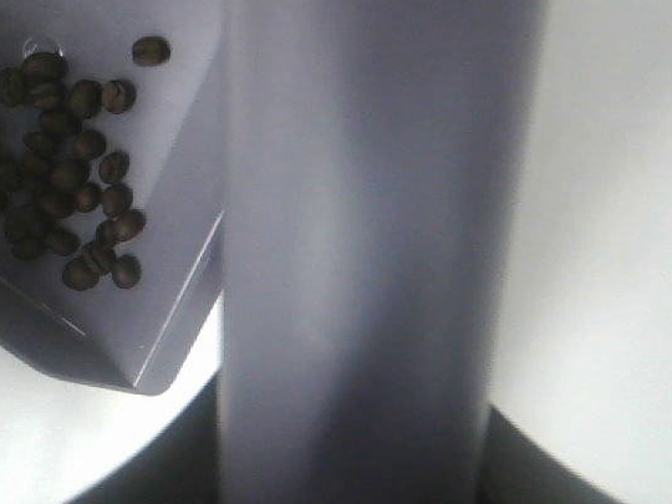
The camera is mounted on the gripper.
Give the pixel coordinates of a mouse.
mouse not visible
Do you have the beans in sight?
yes
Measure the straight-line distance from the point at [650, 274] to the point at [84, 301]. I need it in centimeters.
16.8 cm
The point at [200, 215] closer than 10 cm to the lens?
no
